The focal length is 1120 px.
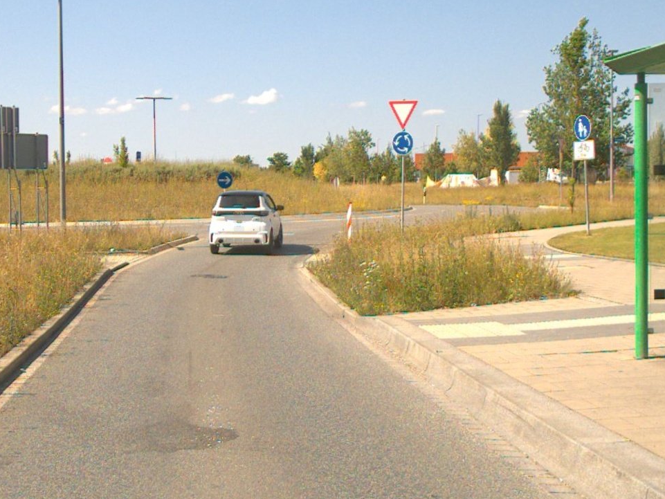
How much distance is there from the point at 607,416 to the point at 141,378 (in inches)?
167

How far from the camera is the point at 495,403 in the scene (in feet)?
28.0

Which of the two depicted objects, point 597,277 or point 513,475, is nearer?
point 513,475

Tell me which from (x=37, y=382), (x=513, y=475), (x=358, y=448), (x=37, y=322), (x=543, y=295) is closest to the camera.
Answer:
(x=513, y=475)

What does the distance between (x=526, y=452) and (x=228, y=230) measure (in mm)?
19838

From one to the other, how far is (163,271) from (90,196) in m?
21.0

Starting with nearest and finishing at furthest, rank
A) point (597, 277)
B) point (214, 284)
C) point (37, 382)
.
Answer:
point (37, 382) → point (597, 277) → point (214, 284)

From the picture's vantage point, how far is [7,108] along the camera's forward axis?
92.3 feet

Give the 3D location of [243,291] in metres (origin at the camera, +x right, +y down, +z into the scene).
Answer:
(-1.53, 0.68, 19.19)

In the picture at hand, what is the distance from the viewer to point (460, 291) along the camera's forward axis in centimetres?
1507

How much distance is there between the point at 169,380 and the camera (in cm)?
969

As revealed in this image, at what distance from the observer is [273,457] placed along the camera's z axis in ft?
22.6

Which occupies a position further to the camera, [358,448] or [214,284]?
[214,284]

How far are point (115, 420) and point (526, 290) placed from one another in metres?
8.30

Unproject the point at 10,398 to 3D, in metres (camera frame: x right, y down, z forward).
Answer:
(-2.55, 1.13, 8.70)

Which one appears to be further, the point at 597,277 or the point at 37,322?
the point at 597,277

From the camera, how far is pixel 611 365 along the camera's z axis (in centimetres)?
933

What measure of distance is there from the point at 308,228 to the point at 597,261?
1465cm

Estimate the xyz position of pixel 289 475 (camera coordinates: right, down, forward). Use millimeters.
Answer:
(-250, 1239, 6472)

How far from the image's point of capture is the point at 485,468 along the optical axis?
6772 millimetres

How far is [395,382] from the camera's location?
389 inches

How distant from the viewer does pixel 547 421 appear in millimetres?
7406

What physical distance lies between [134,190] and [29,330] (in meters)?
31.9
